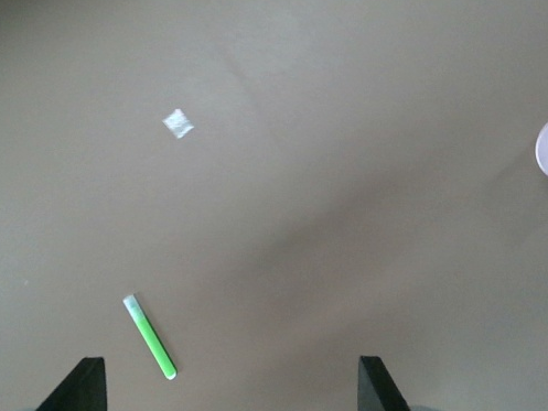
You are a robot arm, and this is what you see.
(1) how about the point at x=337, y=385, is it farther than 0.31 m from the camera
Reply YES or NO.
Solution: YES.
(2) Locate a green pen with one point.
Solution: x=150, y=337
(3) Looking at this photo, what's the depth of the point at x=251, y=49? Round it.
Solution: 0.51 m.
